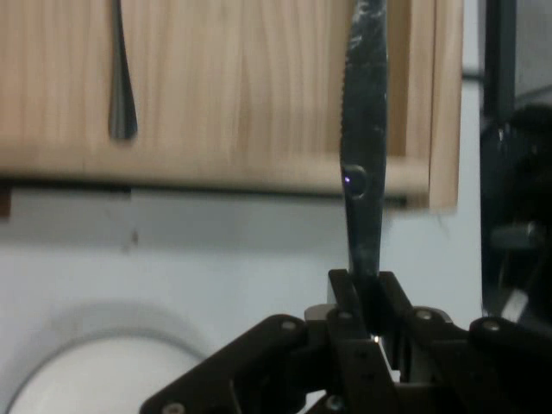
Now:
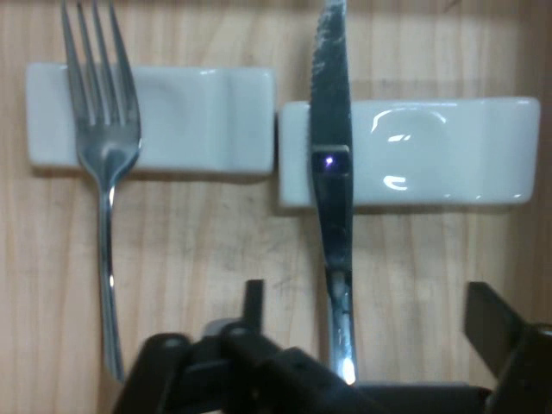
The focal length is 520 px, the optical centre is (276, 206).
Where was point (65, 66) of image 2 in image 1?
out of view
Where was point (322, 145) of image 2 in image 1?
out of view
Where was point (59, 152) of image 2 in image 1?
out of view
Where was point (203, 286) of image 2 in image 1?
[170, 24]
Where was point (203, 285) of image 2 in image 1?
[170, 23]
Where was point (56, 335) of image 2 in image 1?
[78, 52]
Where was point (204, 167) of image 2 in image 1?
out of view
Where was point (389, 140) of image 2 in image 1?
out of view
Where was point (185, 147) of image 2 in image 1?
out of view
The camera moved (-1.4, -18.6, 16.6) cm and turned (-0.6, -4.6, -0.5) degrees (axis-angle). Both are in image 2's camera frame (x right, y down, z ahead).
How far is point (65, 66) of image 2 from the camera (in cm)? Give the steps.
Same point in image 1: out of view, so can't triangulate
Depth ≈ 23.1 cm
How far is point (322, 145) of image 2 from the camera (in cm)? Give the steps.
Same point in image 1: out of view, so can't triangulate
Depth ≈ 22.8 cm
